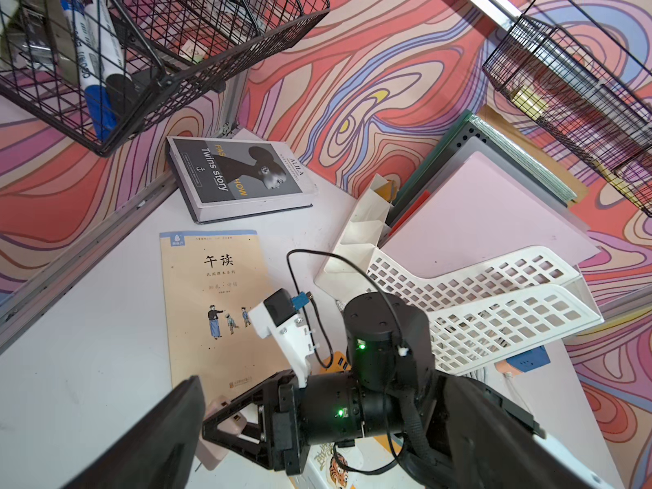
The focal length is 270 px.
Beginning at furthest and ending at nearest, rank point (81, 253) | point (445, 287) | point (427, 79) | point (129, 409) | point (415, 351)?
1. point (427, 79)
2. point (445, 287)
3. point (81, 253)
4. point (129, 409)
5. point (415, 351)

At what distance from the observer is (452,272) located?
0.502 m

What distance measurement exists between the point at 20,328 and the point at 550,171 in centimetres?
81.2

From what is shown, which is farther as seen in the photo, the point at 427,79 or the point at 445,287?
the point at 427,79

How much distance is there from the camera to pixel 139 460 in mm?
69

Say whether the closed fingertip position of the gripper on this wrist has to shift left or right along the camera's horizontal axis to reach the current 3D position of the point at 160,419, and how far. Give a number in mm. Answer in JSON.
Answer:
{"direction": "left", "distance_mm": 46}

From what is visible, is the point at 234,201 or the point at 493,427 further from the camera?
the point at 234,201

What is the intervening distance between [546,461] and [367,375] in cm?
19.9

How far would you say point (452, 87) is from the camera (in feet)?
1.938

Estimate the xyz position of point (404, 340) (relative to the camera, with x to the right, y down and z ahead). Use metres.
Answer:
(0.063, 0.071, 0.220)

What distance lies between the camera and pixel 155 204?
1.543ft

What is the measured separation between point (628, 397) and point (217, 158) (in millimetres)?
1136

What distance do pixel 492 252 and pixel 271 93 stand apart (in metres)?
0.593

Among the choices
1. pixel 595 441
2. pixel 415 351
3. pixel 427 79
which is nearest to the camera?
pixel 415 351

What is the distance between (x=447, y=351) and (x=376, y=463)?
8.30 inches

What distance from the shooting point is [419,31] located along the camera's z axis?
55.1cm

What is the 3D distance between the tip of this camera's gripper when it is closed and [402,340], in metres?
0.141

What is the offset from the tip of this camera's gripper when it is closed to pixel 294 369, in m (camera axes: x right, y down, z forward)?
(-0.029, 0.062, 0.166)

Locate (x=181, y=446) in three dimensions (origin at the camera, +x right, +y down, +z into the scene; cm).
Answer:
(-4.7, 6.1, 8.8)

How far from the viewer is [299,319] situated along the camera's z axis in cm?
28.7

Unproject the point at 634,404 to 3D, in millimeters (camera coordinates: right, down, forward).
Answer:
(774, 375, 700)

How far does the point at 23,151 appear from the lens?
10.34 inches

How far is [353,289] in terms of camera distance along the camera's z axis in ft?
1.643

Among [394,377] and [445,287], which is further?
[445,287]

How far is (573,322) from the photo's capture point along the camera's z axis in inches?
14.94

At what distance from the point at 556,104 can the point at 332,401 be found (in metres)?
0.677

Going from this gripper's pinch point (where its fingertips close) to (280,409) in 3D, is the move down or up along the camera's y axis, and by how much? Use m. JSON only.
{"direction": "down", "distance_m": 0.091}
